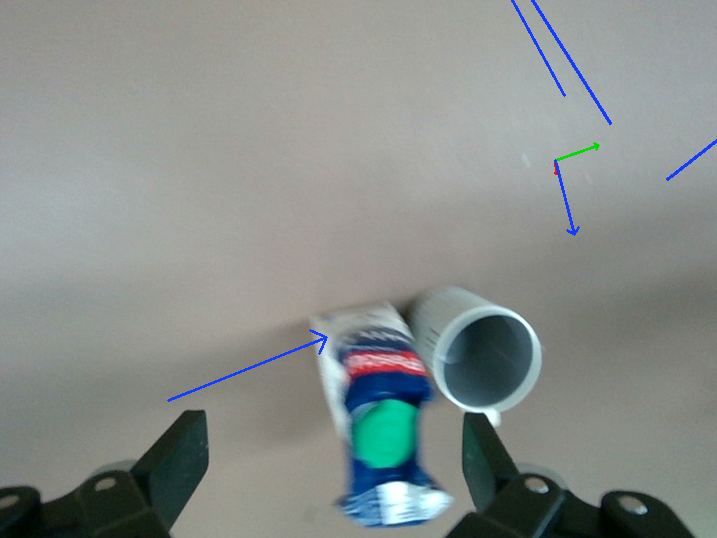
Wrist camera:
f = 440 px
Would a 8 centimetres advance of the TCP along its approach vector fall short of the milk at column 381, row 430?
No.
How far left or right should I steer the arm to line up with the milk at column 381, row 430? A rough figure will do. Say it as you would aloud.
Right two centimetres.
